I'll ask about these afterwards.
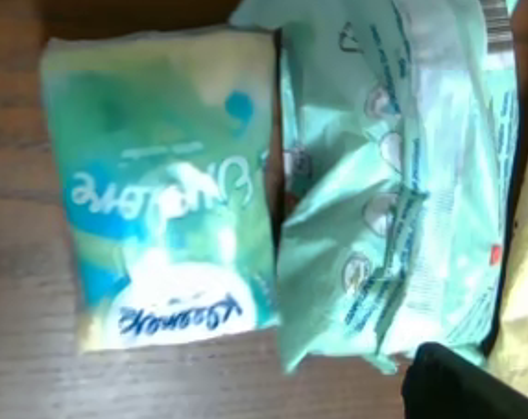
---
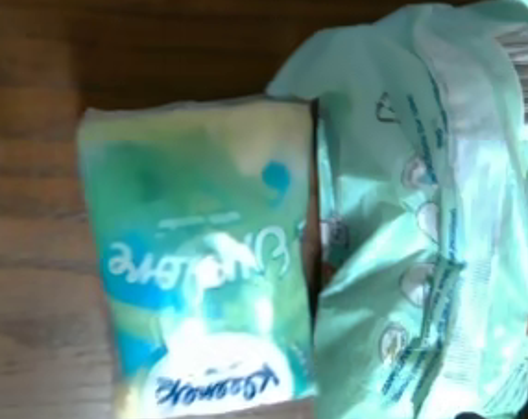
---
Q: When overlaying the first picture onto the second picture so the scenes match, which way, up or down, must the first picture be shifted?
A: Down
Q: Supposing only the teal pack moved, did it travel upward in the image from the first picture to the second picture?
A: No
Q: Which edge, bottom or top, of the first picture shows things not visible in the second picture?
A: Bottom
